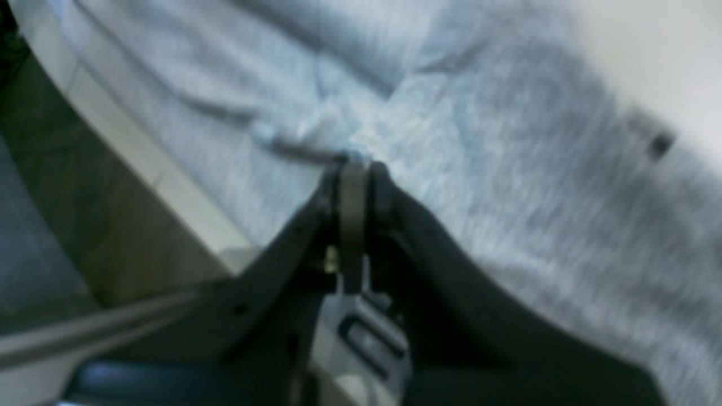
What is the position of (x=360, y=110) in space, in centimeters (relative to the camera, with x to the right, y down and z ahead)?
(0.0, -4.8, 15.9)

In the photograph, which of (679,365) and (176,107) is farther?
(176,107)

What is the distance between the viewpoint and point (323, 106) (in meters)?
0.168

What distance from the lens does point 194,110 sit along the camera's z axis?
203mm

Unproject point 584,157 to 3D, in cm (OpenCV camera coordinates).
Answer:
(8.2, -1.7, 11.3)

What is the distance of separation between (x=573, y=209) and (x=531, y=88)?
4.9 centimetres

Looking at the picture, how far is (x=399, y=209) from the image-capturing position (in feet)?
0.298

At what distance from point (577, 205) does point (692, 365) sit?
2.65 inches

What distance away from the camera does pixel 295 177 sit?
6.99 inches

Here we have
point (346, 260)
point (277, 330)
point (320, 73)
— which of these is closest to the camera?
point (277, 330)

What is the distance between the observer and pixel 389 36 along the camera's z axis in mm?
151

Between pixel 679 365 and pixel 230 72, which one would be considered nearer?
pixel 679 365

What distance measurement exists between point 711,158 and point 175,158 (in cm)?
27.0

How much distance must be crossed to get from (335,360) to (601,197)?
14.4 cm

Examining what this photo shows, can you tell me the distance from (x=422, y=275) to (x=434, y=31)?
0.121 m

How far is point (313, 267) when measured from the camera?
83 millimetres

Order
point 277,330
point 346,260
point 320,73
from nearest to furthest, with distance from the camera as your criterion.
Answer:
point 277,330 → point 346,260 → point 320,73

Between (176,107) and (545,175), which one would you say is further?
(176,107)

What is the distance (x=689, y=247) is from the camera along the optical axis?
0.103 meters

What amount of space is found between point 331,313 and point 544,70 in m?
0.149

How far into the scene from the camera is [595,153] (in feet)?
0.365

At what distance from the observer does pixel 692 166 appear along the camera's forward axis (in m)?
0.109

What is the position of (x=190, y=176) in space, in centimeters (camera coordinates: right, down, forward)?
(-11.4, -1.8, 20.5)
